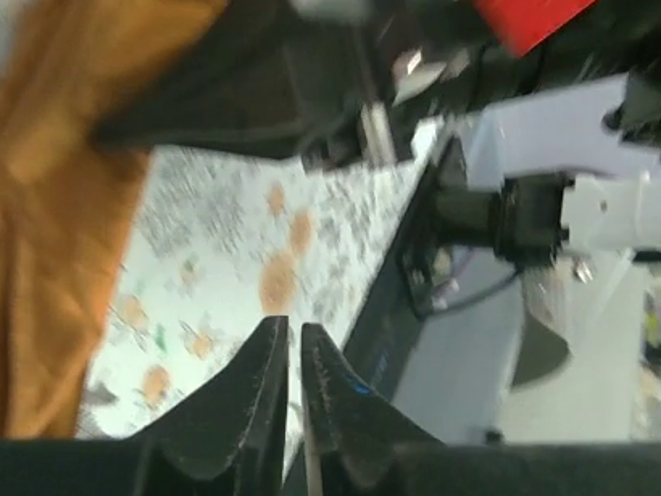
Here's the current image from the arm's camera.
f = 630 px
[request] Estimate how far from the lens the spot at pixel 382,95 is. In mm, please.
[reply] About 179 millimeters.
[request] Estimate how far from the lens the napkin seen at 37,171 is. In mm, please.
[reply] About 225 millimeters.
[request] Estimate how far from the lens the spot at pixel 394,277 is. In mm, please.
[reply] About 577 millimeters.
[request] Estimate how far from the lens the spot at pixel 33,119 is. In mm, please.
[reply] About 220 millimeters.
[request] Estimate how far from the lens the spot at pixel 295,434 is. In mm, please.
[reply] About 432 millimeters.
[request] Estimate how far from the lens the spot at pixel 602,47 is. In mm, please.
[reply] About 216 millimeters.
